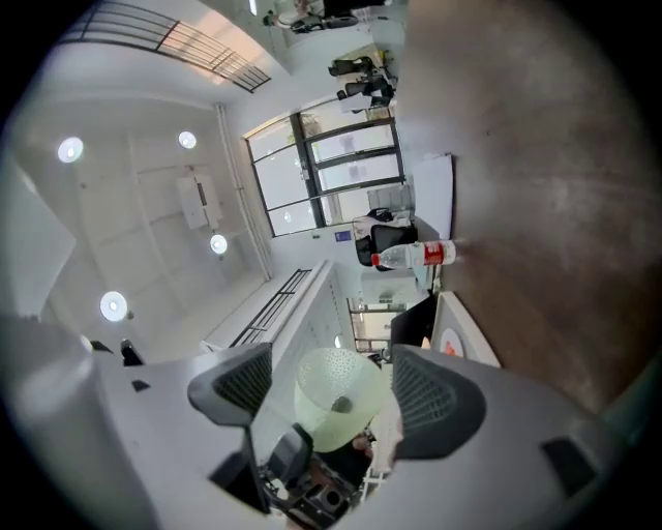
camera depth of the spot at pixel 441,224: 0.39 metres.
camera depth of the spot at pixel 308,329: 3.27 metres.
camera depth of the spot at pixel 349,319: 5.30 metres.
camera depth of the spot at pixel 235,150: 3.62 metres.
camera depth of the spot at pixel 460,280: 0.33 metres.
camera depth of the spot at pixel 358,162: 3.52 metres.
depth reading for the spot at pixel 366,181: 3.68 metres.
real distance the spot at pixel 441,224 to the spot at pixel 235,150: 5.76 metres.
